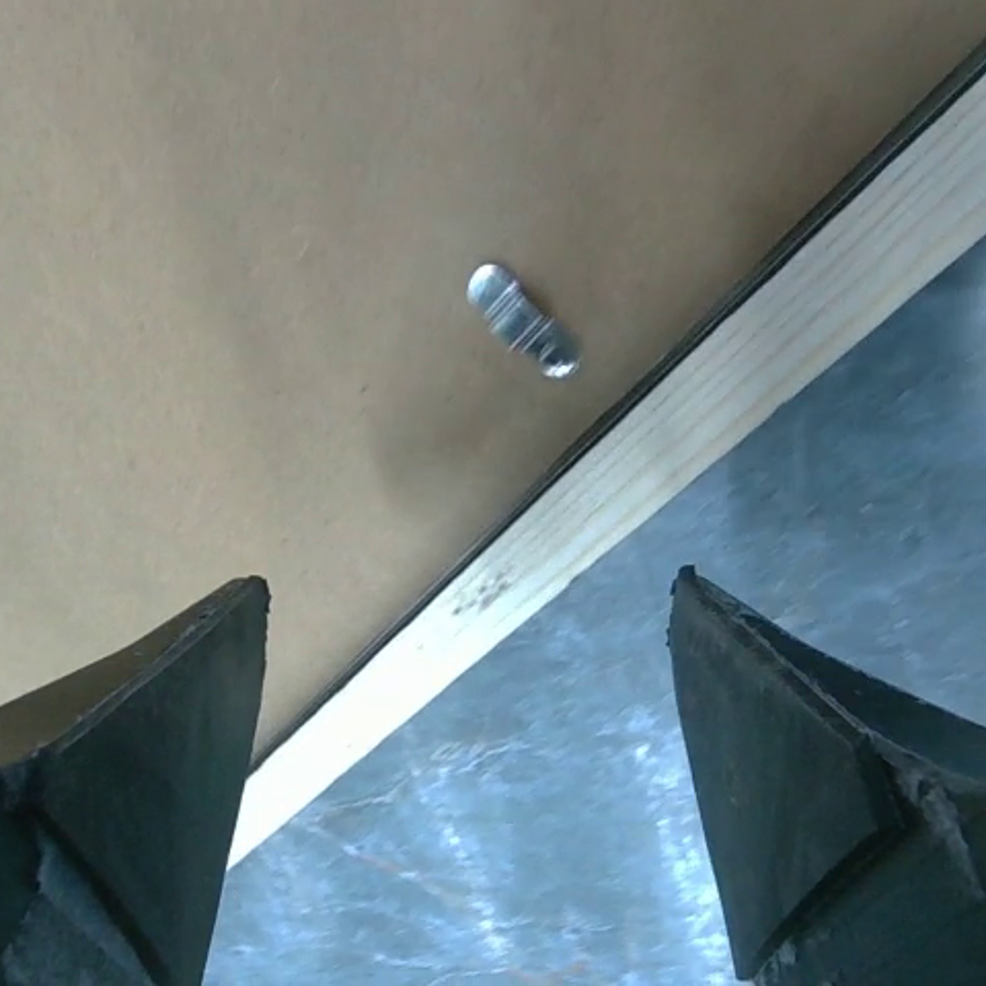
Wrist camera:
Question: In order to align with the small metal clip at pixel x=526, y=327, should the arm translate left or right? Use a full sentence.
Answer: Aligning the TCP with the small metal clip at pixel x=526, y=327 requires a shift to the right.

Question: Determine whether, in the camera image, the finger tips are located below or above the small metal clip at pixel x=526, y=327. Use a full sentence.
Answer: In the camera image, the finger tips are below the small metal clip at pixel x=526, y=327.

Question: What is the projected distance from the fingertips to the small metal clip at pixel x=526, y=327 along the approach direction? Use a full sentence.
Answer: Depth-wise, along the approach, the small metal clip at pixel x=526, y=327 lies in front of the fingers by 1.5 in.

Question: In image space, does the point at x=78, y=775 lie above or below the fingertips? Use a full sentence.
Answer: The point at x=78, y=775 appears below the fingertips in the image.

